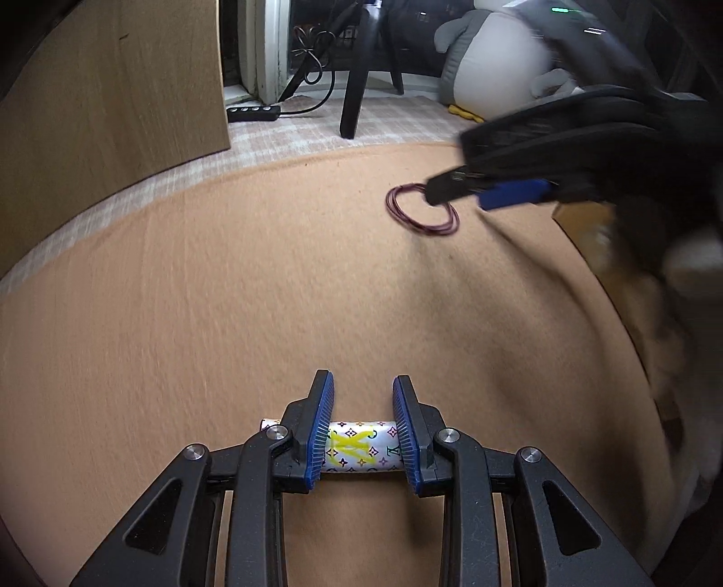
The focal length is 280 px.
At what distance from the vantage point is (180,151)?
187mm

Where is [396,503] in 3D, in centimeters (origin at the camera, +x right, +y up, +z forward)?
(1.5, -9.1, 10.6)

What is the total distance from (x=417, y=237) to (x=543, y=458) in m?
0.15

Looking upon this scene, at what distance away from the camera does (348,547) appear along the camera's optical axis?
0.09m

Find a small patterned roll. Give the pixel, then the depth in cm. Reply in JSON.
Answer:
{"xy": [362, 447], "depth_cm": 9.8}

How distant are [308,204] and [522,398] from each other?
0.18 m

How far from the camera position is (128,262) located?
5.62 inches

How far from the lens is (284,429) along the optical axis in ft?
0.25

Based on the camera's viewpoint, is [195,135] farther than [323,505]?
Yes

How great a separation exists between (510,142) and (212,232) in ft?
0.58

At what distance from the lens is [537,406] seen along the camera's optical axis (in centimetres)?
13.5

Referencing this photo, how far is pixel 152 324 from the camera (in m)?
0.13

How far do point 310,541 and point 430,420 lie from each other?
8.3 cm

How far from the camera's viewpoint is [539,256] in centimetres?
19.2

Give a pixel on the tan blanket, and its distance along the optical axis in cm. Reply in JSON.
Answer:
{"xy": [226, 294], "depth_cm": 14.3}

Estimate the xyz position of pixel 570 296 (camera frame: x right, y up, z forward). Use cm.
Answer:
(16.6, 1.0, 17.8)

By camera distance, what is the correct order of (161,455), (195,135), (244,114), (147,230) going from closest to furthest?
(161,455) < (147,230) < (195,135) < (244,114)

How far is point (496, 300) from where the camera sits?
0.17 meters

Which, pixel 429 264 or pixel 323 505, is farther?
pixel 429 264
